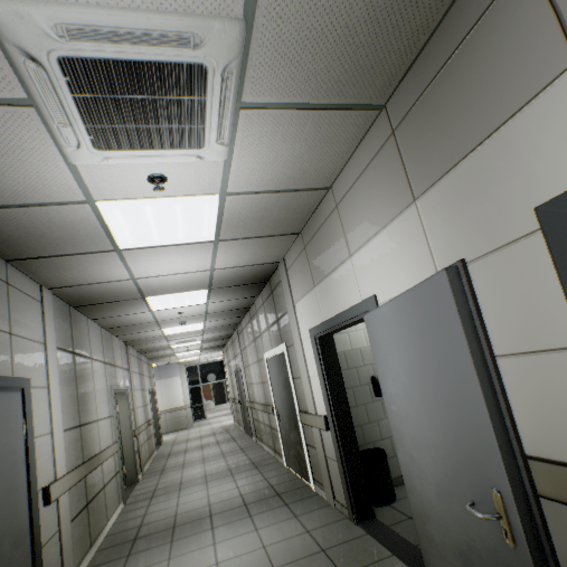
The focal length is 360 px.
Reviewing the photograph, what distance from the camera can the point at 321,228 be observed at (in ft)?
12.1

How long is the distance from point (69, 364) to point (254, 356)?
4338mm

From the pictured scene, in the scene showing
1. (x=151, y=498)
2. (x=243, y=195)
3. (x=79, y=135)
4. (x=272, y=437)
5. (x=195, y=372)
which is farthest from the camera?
(x=195, y=372)

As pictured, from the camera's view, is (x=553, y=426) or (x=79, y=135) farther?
(x=79, y=135)

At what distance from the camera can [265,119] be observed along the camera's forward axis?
2296 mm

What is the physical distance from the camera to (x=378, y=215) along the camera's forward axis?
8.69 ft

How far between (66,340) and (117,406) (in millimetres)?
4115

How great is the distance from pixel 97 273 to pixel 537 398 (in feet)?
14.1

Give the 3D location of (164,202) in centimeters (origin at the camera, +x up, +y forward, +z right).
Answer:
(66, 302, -98)

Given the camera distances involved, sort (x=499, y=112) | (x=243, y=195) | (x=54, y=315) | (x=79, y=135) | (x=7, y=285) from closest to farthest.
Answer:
(x=499, y=112)
(x=79, y=135)
(x=243, y=195)
(x=7, y=285)
(x=54, y=315)

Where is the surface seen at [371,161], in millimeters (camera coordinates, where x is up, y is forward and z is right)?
(882, 2654, 649)

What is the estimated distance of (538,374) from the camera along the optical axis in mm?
1555

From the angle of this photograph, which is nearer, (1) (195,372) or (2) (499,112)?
(2) (499,112)

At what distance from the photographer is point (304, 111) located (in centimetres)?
230

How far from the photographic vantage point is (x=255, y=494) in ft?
17.7

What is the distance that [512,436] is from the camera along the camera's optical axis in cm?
140

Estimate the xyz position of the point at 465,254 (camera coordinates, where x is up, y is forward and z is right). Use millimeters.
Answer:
(149, 1888, 969)

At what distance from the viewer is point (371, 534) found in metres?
3.41

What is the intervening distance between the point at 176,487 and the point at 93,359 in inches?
120

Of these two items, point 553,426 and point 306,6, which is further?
point 306,6

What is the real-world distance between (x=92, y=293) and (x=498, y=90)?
4.92 metres

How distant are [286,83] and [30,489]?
3869 mm

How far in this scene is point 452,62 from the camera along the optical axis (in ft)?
6.06
